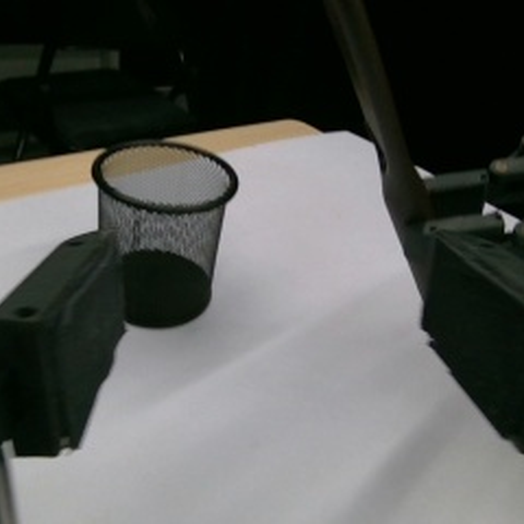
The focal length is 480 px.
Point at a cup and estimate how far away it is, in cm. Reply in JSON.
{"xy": [164, 182], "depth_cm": 33.7}
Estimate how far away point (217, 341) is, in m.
0.33
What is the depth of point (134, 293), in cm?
31.0
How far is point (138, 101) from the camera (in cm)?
122.2
